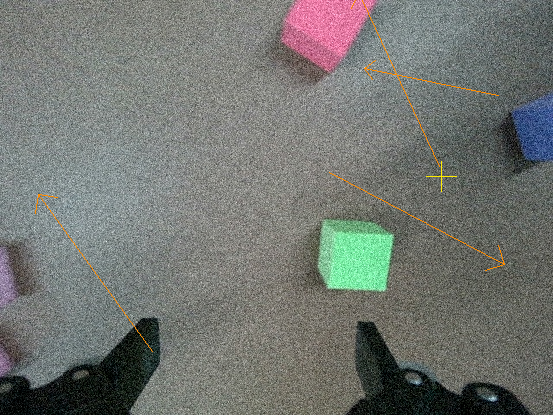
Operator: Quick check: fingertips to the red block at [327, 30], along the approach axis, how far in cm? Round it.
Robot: 15 cm ahead.
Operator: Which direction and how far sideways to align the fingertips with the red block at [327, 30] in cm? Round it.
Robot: Around 5 cm to the right.
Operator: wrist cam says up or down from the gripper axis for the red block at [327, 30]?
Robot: Up, as the camera sees it.
